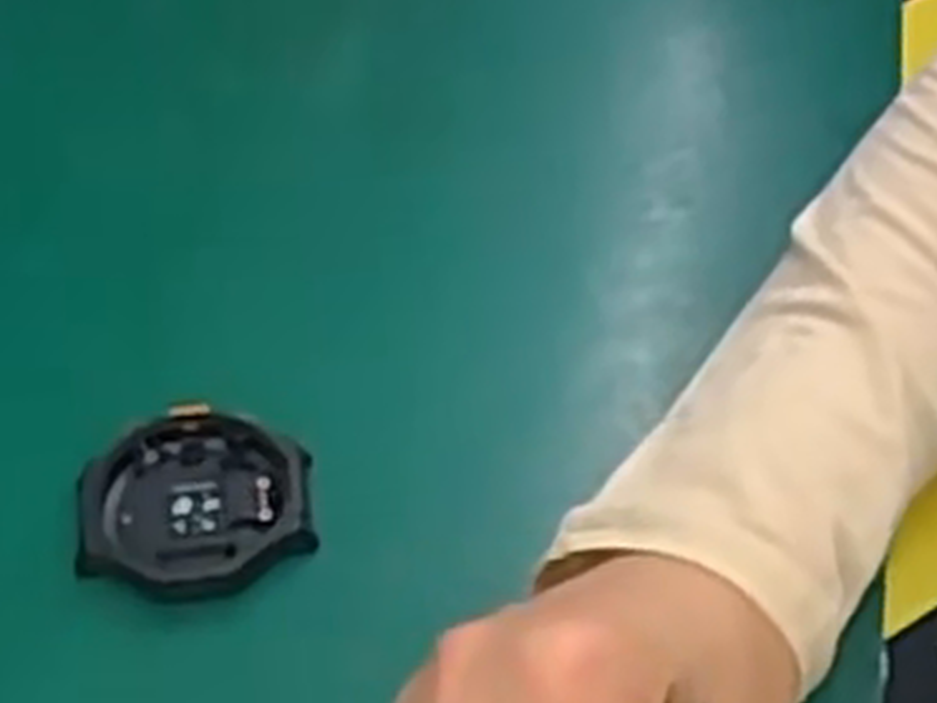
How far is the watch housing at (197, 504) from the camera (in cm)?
39.2
